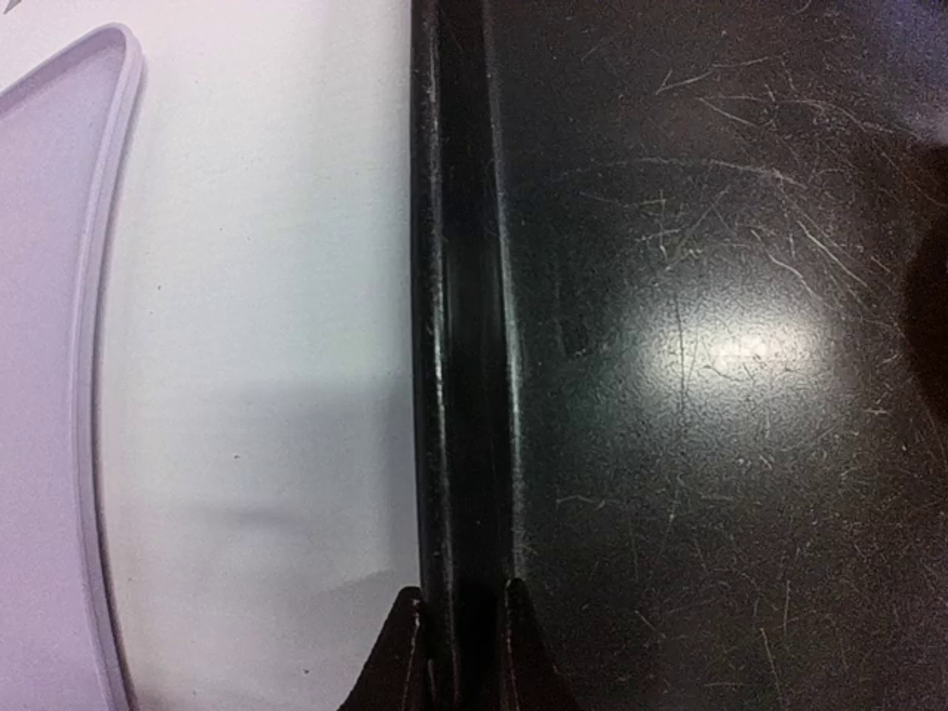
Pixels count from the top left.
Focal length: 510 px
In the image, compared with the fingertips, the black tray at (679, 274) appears higher.
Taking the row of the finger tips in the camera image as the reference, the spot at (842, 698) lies below it.
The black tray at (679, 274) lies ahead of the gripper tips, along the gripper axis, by 1.4 inches.
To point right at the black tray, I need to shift 1.9 inches to the right and 2.3 inches up.
